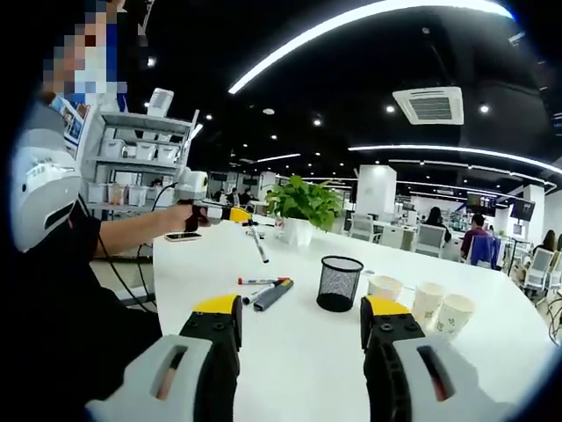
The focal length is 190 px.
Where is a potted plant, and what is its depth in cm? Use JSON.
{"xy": [307, 206], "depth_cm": 80.5}
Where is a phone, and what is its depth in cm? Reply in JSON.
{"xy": [174, 236], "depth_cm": 65.2}
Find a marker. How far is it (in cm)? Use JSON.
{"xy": [256, 294], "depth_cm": 34.6}
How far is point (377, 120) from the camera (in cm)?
302.7
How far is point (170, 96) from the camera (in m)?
1.722
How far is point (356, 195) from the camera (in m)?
5.274
